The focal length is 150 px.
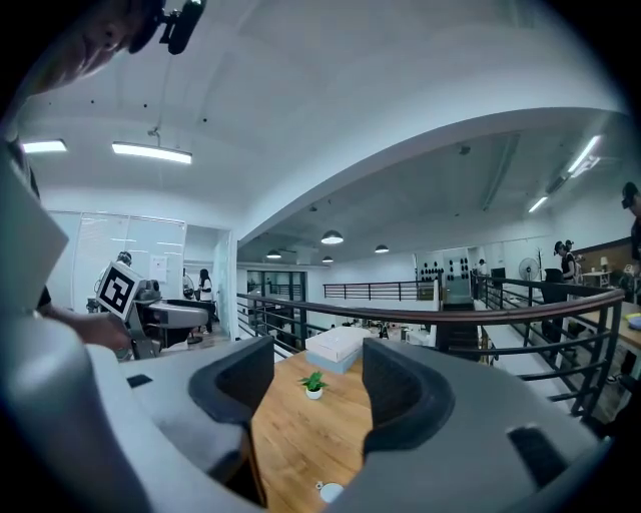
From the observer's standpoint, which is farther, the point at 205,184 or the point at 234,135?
the point at 205,184

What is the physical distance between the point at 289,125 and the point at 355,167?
5.523ft

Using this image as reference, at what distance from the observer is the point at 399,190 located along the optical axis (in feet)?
11.164

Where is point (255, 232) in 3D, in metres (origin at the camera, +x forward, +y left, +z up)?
(2.615, 1.175, 0.549)

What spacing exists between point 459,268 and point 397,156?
19.963 ft

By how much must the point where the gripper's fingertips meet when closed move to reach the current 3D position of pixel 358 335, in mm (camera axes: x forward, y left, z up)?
(724, -231, -374)

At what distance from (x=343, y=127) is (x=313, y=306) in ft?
5.988

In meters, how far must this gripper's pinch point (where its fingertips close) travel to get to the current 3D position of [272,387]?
0.672

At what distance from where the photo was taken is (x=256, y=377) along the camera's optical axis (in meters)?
0.068

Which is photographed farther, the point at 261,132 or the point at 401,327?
the point at 401,327

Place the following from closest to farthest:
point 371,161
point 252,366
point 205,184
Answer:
point 252,366
point 371,161
point 205,184

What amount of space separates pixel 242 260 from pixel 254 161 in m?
3.451

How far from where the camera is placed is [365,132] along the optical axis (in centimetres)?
103.8

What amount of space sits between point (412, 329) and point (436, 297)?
1436mm

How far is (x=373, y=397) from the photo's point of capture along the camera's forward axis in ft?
0.219

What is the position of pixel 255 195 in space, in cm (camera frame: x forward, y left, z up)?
(260.4, 121.8, 127.4)

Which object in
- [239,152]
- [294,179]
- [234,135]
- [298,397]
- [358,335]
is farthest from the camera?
[239,152]

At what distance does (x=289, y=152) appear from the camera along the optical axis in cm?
188.6

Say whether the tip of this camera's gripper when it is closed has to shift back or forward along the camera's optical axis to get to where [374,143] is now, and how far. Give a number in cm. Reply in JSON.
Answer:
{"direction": "forward", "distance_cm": 86.9}

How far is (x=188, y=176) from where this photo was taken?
91.33 inches

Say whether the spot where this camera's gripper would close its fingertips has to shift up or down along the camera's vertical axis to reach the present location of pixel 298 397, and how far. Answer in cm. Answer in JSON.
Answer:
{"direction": "down", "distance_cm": 47.2}

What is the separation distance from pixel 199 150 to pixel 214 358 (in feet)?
11.578

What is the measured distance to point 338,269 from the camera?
744.2 cm

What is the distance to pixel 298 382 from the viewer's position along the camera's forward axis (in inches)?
22.64

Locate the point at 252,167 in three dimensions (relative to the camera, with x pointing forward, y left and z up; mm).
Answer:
(2636, 1369, 1941)

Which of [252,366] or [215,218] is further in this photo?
[215,218]

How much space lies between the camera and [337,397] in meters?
0.470
